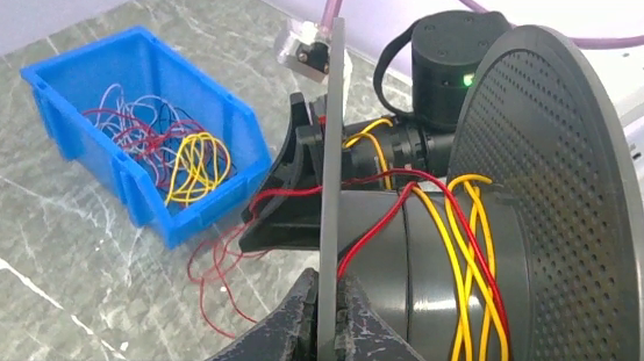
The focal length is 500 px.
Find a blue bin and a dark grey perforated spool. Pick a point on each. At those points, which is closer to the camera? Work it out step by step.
Blue bin: at (128, 59), depth: about 61.9 cm
Dark grey perforated spool: at (538, 136), depth: about 14.9 cm
Compare the depths: 14.9 < 61.9
Closer: dark grey perforated spool
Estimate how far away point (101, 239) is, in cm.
55.4
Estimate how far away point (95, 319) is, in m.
0.498
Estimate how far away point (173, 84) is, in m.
0.623
